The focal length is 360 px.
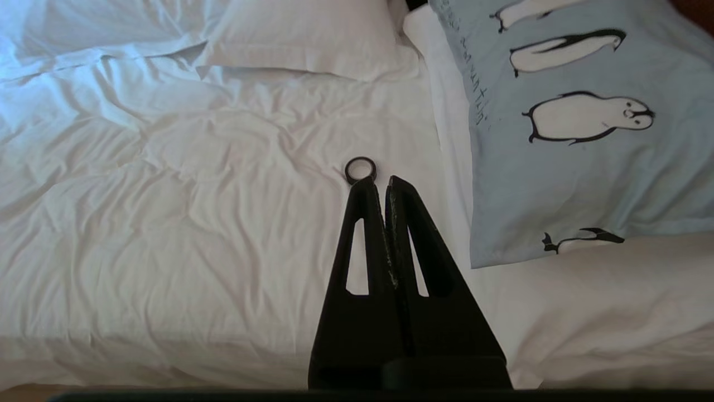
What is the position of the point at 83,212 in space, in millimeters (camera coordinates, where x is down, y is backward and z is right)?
(18, -616, -476)

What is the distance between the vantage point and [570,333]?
1.297 feet

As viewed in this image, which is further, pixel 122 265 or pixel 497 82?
pixel 122 265

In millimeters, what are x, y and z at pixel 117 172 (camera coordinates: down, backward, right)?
(-56, -672, -455)

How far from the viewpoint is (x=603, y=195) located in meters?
0.36

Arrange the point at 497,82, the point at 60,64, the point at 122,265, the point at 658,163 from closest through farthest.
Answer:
the point at 658,163
the point at 497,82
the point at 122,265
the point at 60,64

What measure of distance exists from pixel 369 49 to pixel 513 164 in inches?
20.04

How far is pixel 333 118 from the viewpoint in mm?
728

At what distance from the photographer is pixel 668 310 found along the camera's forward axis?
38.6 cm

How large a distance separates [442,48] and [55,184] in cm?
79.0

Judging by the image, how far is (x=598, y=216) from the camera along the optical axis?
0.37m

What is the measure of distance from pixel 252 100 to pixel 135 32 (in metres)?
0.39

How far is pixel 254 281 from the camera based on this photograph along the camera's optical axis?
1.740 ft

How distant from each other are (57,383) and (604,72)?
2.973ft

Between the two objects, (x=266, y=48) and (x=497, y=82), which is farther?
(x=266, y=48)

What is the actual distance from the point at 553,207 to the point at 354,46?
0.58 meters

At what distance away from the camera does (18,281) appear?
1.794ft

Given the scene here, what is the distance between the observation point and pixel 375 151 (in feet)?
2.18

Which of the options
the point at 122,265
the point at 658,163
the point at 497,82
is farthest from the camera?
the point at 122,265

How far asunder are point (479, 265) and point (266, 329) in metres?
0.31

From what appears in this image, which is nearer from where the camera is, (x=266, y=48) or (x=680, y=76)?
(x=680, y=76)

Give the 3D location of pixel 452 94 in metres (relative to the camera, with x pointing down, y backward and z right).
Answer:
(-0.198, -0.654, 0.172)

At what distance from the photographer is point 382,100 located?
0.76m
